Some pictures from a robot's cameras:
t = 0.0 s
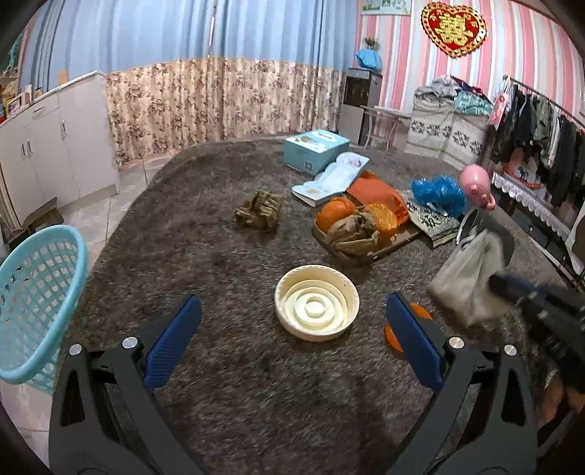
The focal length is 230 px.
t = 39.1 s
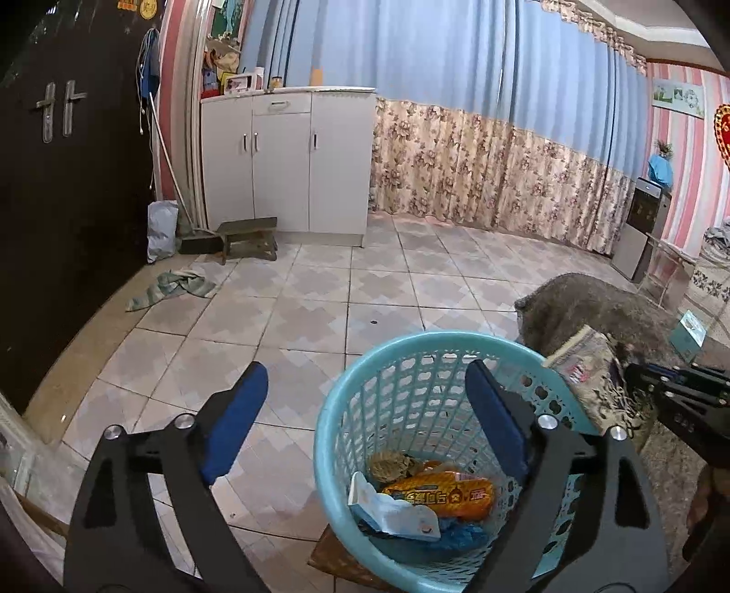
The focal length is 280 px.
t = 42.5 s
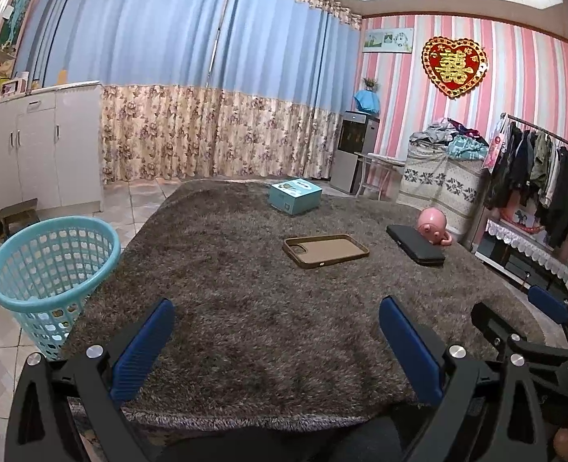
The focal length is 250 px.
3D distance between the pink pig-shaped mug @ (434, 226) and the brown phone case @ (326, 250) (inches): 11.9
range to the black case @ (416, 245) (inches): 19.4
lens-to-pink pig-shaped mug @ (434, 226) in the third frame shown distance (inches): 20.7
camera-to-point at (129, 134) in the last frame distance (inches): 73.1
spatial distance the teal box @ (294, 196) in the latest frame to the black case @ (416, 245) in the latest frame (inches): 11.3
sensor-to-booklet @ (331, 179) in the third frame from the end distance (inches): 13.4
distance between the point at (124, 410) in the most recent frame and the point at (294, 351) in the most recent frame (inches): 6.7
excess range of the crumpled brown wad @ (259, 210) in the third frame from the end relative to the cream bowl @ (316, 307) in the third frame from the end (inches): 2.3
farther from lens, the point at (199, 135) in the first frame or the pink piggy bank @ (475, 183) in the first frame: point at (199, 135) in the first frame
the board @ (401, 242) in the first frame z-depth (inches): 9.1
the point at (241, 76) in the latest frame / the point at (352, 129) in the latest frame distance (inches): 59.4
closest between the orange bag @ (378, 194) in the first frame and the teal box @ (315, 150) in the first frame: orange bag
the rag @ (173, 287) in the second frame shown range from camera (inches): 44.6
